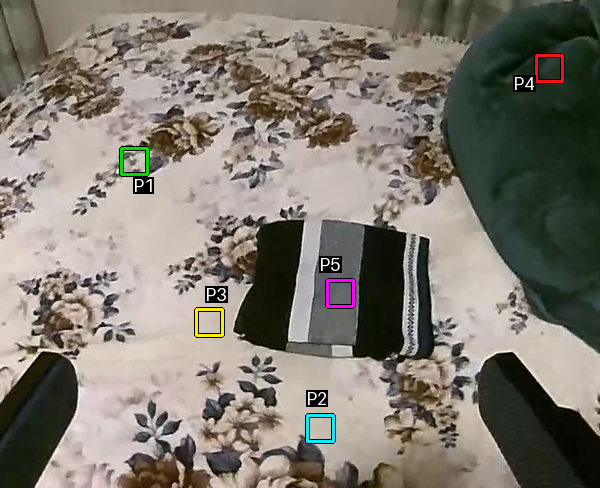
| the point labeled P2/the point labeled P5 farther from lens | The point labeled P5 |
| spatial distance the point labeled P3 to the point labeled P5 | 21 centimetres |
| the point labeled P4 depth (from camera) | 82 centimetres |
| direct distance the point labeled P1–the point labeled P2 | 65 centimetres |
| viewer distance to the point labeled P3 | 73 centimetres |
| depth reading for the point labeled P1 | 96 centimetres |
